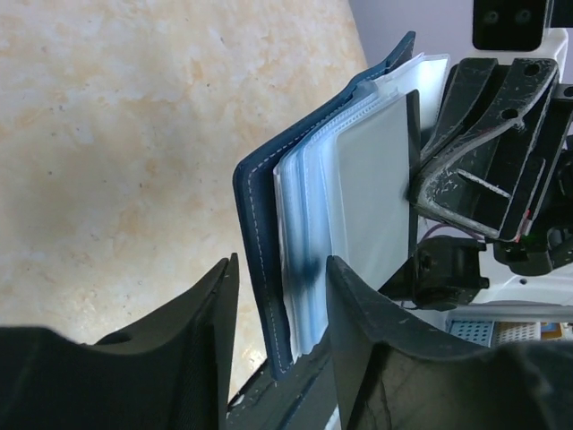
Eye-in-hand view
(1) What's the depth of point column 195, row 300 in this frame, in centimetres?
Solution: 9.7 cm
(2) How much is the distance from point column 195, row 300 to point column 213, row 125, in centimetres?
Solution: 29.1 cm
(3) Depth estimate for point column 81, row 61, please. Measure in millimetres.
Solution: 268 mm
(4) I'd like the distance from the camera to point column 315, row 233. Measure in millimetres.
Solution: 141 mm
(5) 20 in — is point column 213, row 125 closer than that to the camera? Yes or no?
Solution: Yes
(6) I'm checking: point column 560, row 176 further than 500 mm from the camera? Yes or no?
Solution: No
